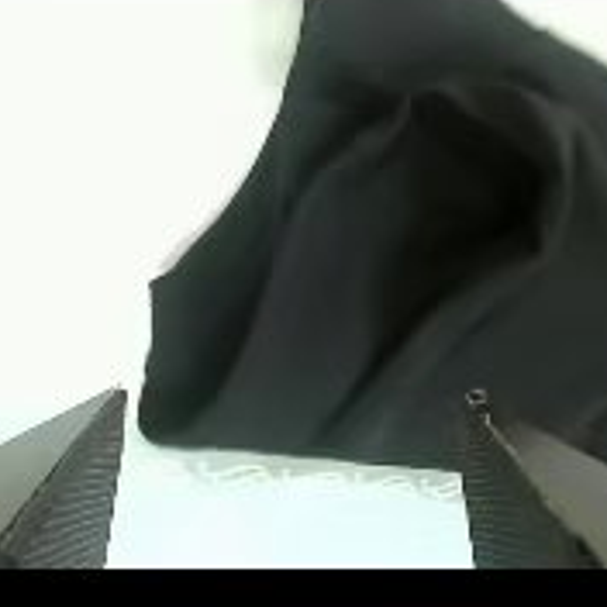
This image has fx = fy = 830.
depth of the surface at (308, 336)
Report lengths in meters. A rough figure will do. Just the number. 0.30
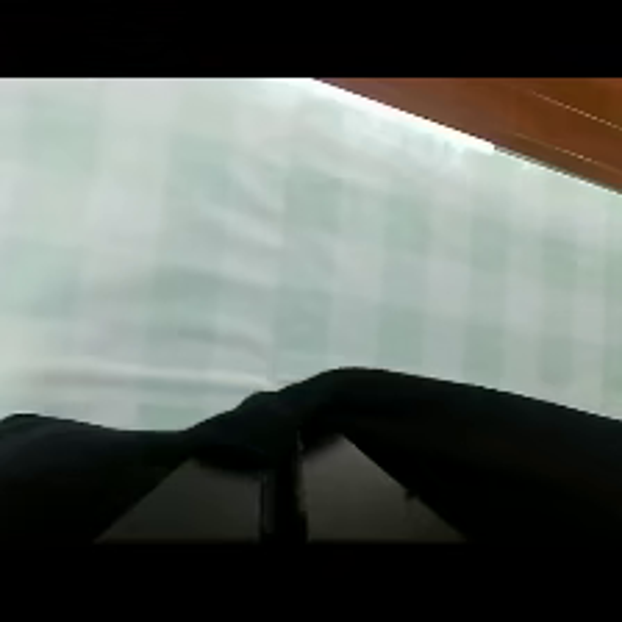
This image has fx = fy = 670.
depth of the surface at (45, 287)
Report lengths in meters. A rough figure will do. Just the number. 0.34
